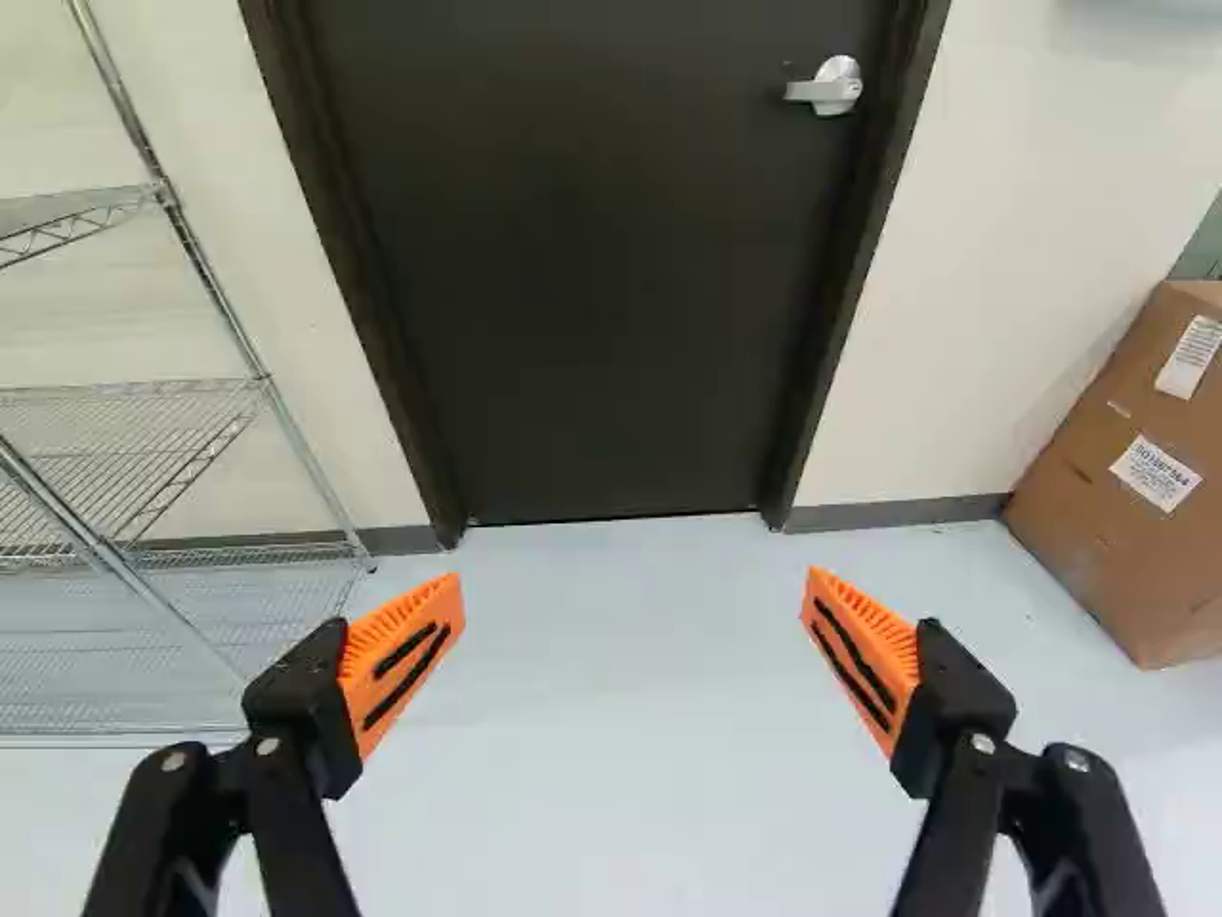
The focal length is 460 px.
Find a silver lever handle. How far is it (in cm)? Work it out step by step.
Pixel: (833, 90)
Edges: (816, 73), (841, 113)
Size in the image = sqrt((841 - 816)^2 + (113 - 73)^2) = 47 px
Real size ≈ 7.6 cm
Distance = focal length * real size / size in the image = 460 * 7.6 / 47 = 74.4 cm
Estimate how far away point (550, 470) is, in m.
1.198
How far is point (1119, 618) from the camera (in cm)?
100.7
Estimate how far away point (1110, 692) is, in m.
0.969
